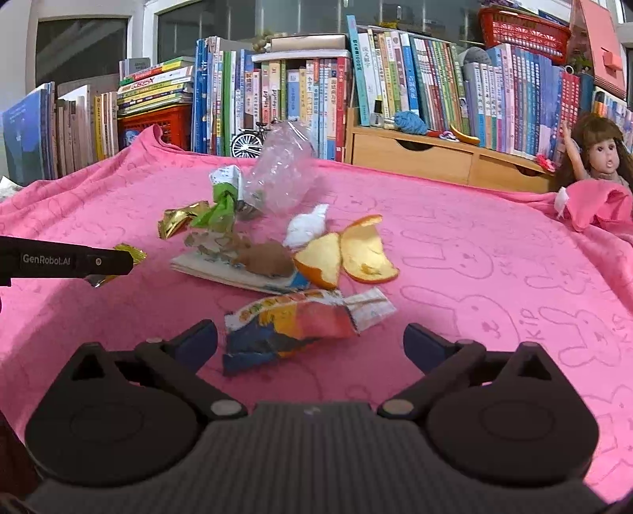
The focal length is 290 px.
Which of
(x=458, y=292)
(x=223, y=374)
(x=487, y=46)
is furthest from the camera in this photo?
(x=487, y=46)

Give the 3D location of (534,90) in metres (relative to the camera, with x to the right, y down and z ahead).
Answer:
(0.443, -0.320, 0.400)

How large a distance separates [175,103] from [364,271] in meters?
0.575

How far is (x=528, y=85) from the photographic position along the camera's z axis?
0.399 m

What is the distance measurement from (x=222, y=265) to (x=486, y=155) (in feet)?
1.655

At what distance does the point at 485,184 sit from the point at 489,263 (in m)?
0.300

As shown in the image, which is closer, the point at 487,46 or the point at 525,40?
the point at 525,40

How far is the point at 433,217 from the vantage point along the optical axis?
1.210 ft

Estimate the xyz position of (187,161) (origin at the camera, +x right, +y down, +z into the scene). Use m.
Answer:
(-0.268, -0.189, 0.571)

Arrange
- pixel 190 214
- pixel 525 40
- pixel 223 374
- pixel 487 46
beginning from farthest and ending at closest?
pixel 487 46 → pixel 525 40 → pixel 190 214 → pixel 223 374

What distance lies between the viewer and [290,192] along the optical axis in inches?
12.78

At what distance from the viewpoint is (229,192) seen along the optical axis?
0.276 meters

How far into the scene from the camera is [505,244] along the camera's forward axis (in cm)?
31.1

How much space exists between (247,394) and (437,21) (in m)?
0.912

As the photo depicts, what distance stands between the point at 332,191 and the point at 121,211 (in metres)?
0.322

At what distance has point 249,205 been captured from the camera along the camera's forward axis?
0.283 metres

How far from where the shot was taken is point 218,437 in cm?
4.5

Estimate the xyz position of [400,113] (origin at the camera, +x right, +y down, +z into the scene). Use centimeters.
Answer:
(16.9, -26.7, 51.5)

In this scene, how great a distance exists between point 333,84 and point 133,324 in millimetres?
540

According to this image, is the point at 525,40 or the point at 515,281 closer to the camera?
the point at 515,281

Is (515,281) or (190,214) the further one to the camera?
(190,214)

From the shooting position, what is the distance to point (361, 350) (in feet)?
0.603

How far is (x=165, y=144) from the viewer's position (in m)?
0.575
